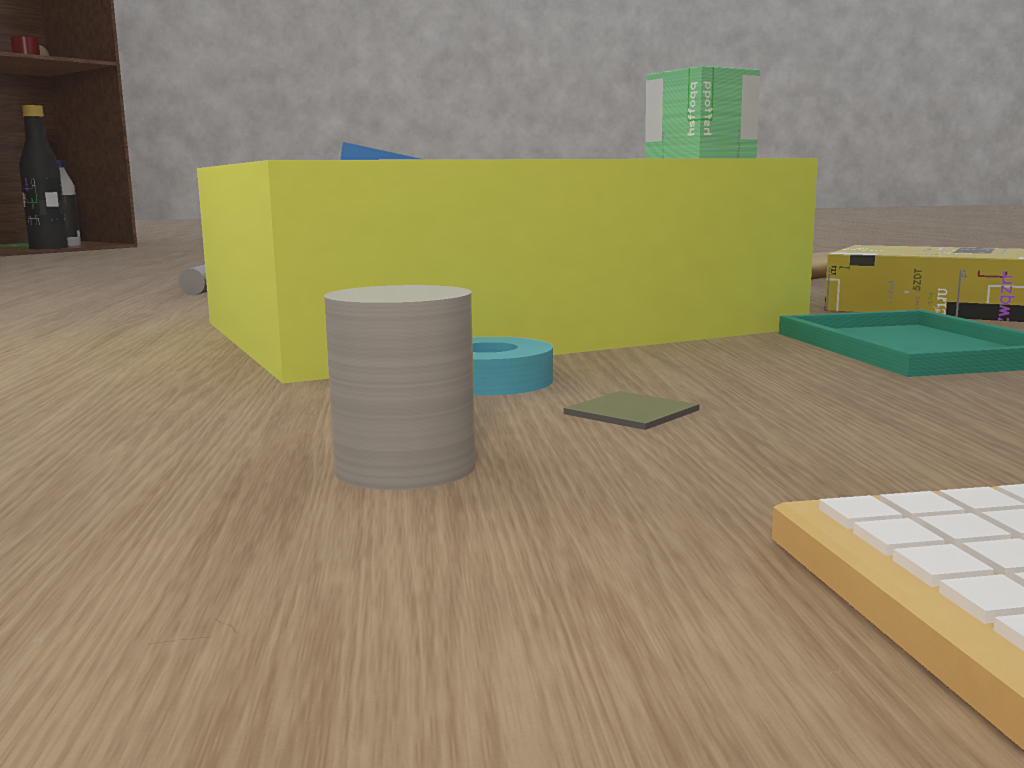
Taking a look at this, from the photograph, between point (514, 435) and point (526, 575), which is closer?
point (526, 575)

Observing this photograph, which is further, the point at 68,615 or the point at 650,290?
the point at 650,290

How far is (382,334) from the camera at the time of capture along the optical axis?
0.325 m

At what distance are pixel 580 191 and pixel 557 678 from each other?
0.414 m

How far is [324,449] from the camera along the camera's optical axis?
1.277 feet

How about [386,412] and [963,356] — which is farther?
[963,356]

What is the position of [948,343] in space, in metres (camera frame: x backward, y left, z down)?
(-0.594, -0.276, -0.026)

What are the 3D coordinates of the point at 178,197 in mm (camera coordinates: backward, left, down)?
(-2921, 1039, -581)

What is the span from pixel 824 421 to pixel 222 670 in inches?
11.71

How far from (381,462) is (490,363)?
0.500 feet

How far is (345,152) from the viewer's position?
67.8cm

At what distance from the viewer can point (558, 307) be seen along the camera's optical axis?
586 mm

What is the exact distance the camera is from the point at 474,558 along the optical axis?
0.275m

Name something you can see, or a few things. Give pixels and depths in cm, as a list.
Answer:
- cylinder (401,385): 32.9 cm
- tray (911,337): 61.8 cm

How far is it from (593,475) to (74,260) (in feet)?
4.124

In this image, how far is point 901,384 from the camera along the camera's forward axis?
1.622 feet

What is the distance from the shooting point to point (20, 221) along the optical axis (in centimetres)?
173.0

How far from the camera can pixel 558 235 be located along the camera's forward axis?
576mm
